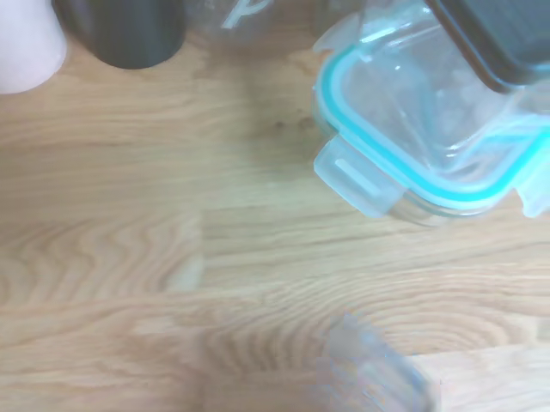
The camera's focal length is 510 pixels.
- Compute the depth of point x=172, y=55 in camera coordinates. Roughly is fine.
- 36 centimetres
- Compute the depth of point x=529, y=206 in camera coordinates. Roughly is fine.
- 29 centimetres
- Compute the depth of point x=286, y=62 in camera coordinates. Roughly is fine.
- 36 centimetres
